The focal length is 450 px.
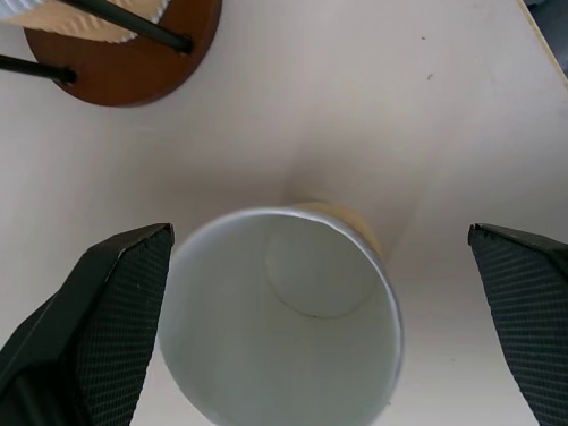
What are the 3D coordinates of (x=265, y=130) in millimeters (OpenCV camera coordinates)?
(-9, -38, 208)

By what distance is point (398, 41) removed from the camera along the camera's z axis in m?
0.187

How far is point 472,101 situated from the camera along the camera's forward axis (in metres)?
0.184

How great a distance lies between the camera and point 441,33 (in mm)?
182

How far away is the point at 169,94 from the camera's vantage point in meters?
0.215

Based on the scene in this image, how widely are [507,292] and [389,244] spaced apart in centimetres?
11.3

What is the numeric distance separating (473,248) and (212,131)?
14.2cm

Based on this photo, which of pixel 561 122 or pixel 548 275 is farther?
pixel 561 122

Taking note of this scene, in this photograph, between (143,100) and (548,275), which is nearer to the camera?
(548,275)

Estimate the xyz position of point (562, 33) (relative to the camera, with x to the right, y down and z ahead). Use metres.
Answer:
(0.223, -0.144, 0.356)

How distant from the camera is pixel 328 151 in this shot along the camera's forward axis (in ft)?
0.667

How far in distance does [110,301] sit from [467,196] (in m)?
0.164

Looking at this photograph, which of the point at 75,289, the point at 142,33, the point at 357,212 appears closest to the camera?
the point at 75,289

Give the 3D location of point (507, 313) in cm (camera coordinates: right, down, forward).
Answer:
(4.5, 2.0, 9.1)

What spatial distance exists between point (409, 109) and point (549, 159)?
0.194ft

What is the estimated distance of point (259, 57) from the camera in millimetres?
202

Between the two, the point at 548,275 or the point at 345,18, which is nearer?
the point at 548,275

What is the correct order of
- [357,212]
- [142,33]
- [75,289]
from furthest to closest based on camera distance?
1. [357,212]
2. [142,33]
3. [75,289]

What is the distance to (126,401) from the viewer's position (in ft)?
0.242

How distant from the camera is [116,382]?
0.230 ft

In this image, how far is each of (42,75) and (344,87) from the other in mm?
146

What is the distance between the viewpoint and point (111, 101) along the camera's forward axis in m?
0.221

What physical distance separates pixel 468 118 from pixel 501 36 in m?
0.034
